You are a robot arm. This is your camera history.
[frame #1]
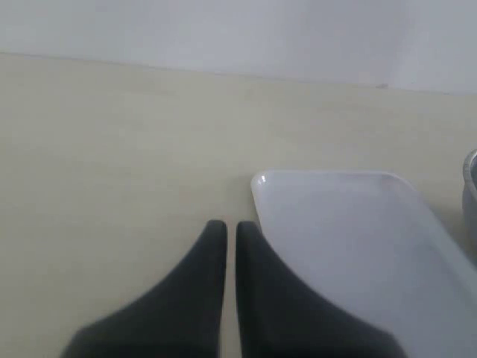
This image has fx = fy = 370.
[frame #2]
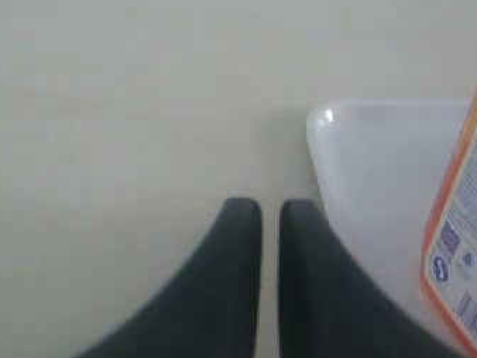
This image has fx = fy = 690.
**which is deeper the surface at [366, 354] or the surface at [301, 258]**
surface at [301, 258]

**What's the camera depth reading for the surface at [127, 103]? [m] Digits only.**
0.422

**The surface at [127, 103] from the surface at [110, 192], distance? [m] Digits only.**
0.076

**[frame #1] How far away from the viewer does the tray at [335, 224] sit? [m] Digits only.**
0.378

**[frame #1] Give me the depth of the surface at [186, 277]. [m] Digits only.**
0.079

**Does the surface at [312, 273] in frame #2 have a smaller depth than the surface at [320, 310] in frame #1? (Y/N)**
N.

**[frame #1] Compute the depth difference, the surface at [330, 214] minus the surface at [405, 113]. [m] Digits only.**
-0.233

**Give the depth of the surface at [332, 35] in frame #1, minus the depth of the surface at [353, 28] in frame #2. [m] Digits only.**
0.114

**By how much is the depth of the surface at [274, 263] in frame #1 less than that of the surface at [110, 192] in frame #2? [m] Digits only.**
0.278

